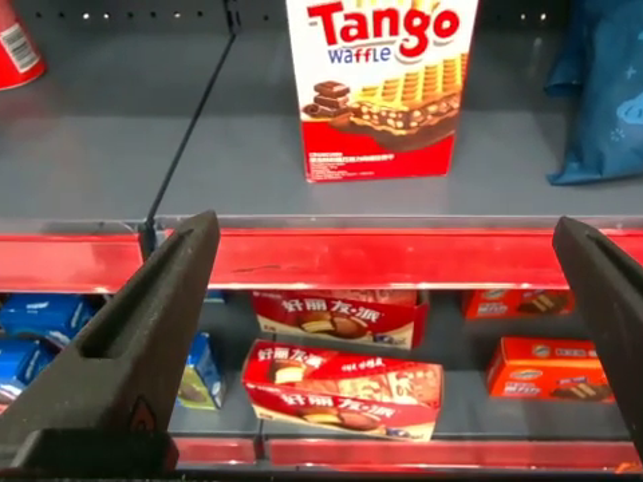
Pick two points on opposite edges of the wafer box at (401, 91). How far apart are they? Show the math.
True size ≈ 10.1 cm
Opposite edges: (298, 91), (462, 91)
Size in the image = 462 - 298 = 164 px
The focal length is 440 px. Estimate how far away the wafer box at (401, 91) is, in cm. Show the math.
Depth = focal length × true size / size in the image = 440 × 10.1 / 164 = 27.1 cm
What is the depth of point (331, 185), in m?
0.314
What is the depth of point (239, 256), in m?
0.292
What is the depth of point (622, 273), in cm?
9.7
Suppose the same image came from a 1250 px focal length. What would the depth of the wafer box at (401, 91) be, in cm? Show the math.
Depth = focal length × true size / size in the image = 1250 × 10.1 / 164 = 77.0 cm
